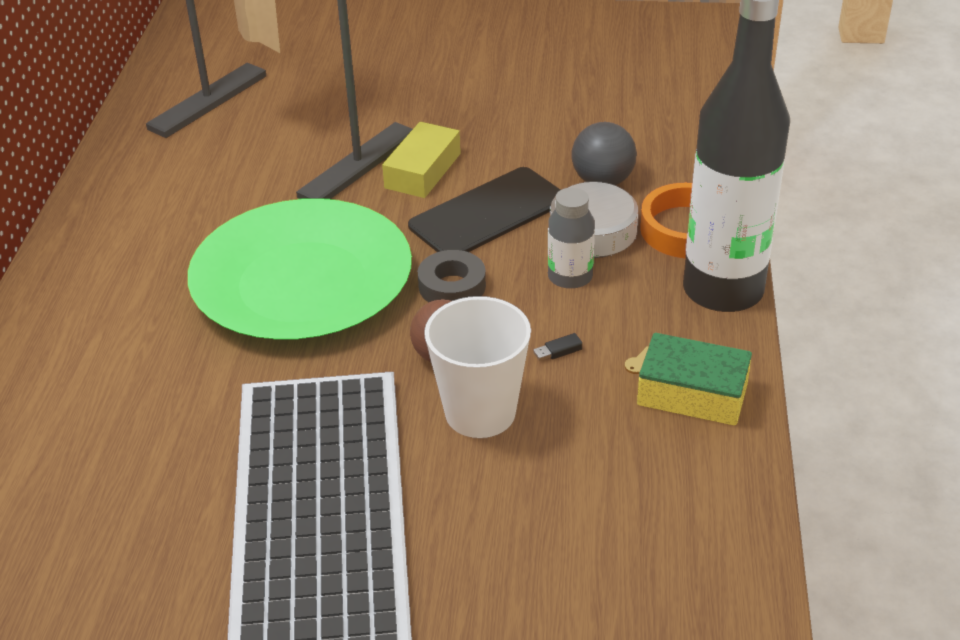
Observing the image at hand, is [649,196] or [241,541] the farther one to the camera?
[649,196]

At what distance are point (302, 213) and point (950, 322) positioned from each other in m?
1.424

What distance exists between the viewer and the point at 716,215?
1.152 metres

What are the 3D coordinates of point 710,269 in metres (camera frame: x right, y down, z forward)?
(0.207, -0.045, 1.191)

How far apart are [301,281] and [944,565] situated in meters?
1.145

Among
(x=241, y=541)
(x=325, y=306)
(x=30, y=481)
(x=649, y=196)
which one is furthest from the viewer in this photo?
(x=649, y=196)

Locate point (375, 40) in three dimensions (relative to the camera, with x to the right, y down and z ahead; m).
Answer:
(-0.127, -0.340, 1.611)

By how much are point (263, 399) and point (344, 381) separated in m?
0.070

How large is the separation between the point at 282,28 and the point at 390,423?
2.367ft

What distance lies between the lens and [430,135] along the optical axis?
1.397 meters

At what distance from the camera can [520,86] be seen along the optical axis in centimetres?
152.3

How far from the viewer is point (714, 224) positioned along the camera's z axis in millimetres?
1159

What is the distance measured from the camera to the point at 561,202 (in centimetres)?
119.9

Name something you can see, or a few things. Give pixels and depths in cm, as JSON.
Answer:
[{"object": "ball", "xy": [604, 153], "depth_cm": 132.2}, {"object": "phone", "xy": [485, 211], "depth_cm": 132.9}]

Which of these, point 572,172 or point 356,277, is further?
point 572,172

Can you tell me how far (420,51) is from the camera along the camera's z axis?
5.212 feet

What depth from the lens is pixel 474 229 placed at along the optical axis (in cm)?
130.7

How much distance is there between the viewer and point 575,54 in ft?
5.167
